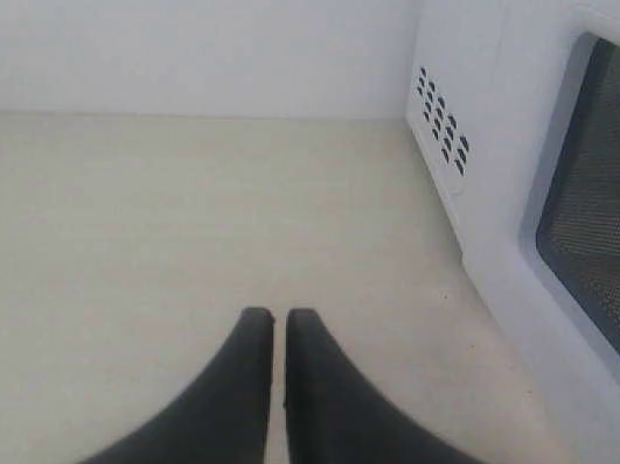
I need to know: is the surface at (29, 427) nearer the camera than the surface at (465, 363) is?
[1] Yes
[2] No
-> 1
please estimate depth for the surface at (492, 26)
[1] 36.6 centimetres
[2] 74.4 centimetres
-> 1
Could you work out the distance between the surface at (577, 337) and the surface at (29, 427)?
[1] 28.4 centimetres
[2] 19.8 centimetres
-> 1
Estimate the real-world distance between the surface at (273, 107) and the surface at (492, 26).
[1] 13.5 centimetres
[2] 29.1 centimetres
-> 2
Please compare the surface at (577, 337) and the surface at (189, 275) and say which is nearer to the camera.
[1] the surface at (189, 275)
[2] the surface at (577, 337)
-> 2
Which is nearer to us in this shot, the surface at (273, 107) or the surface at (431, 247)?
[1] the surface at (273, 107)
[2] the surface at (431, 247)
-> 2
